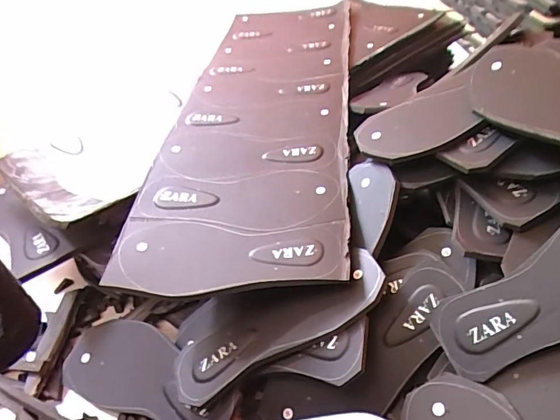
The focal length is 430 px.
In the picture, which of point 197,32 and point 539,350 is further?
point 197,32

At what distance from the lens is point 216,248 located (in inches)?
19.65

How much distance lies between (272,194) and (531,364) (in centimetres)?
33.7

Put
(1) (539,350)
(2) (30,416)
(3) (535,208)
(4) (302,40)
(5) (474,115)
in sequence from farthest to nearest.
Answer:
(4) (302,40), (2) (30,416), (5) (474,115), (3) (535,208), (1) (539,350)

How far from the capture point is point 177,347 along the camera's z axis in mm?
536

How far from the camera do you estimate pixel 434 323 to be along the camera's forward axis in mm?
421

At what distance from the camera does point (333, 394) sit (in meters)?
0.46

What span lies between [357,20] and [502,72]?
1.482 ft

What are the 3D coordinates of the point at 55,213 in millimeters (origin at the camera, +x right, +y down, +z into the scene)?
(-282, 4, 591)

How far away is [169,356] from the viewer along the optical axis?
53.1 cm

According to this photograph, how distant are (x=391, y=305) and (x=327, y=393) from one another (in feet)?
0.38

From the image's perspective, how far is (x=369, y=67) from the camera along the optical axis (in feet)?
2.48

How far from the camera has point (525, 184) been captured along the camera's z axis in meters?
0.43

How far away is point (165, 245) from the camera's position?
20.12 inches

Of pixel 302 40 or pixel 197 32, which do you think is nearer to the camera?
pixel 197 32

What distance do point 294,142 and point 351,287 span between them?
23.2cm

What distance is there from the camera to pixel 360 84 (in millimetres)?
748

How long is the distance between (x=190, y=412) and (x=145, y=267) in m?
0.16

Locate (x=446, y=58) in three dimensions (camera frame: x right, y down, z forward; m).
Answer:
(0.353, -0.322, 0.885)

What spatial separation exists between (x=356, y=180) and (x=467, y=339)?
227 mm

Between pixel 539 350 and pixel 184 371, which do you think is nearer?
pixel 539 350

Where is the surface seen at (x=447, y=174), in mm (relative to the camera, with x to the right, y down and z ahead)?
(188, -41, 469)

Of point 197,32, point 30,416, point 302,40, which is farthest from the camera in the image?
point 302,40
